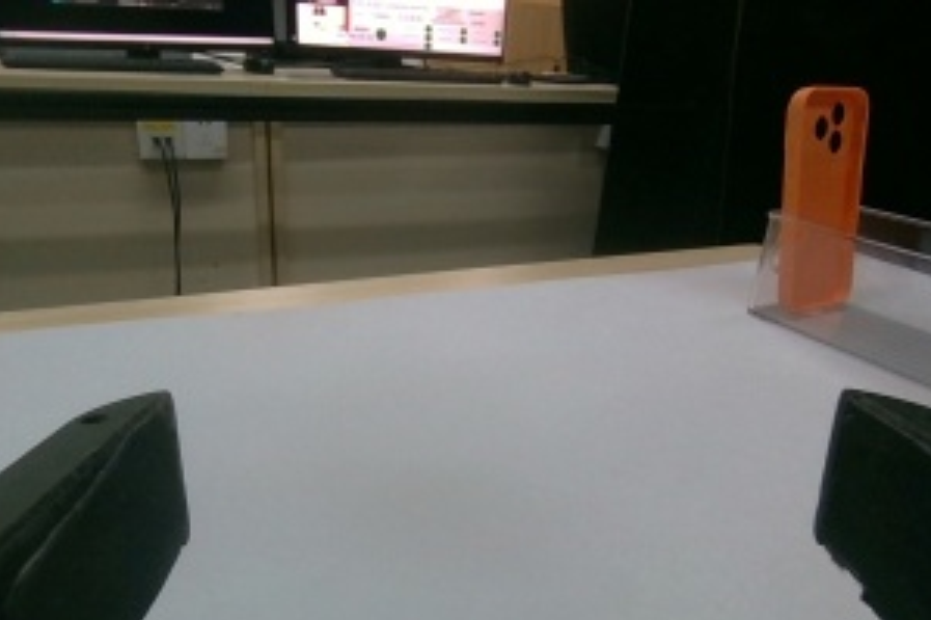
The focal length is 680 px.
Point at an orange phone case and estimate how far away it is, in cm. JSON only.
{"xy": [829, 110], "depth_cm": 46.2}
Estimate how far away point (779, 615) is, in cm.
22.7
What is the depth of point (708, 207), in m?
1.371
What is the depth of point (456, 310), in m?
0.466
